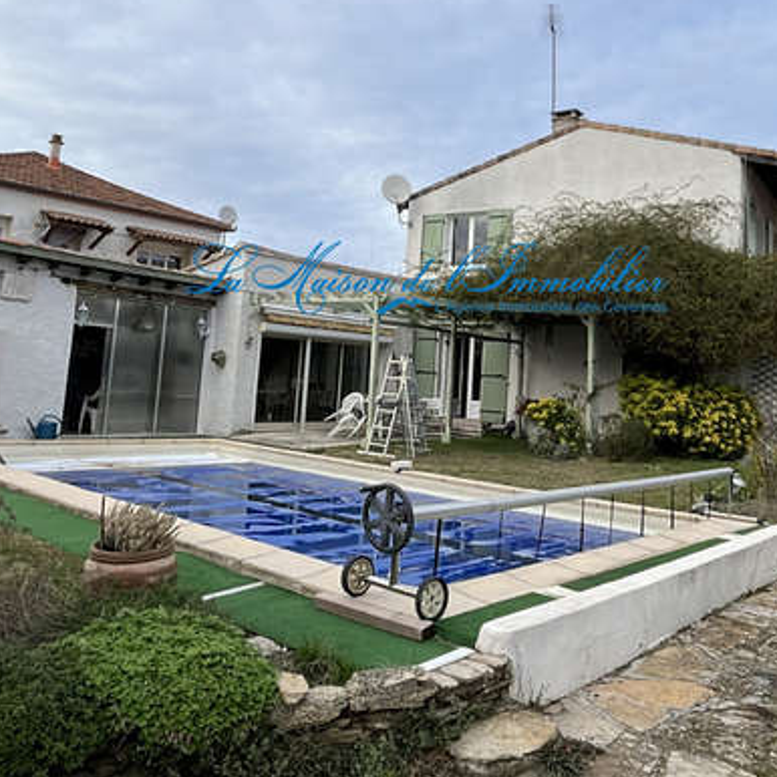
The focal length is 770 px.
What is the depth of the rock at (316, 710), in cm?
343.6
